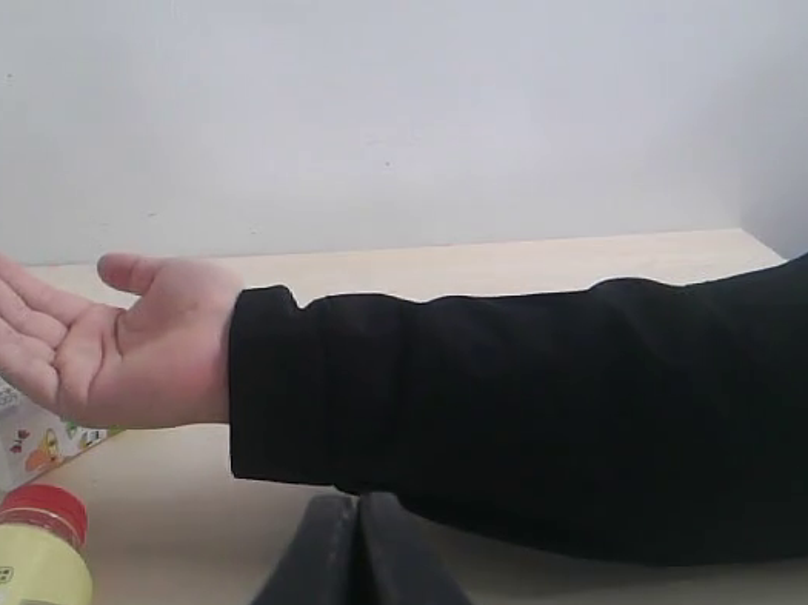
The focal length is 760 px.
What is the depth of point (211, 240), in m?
0.695
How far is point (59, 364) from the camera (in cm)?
31.4
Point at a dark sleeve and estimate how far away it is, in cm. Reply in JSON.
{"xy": [622, 419], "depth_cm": 28.3}
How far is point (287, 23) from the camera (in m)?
0.599
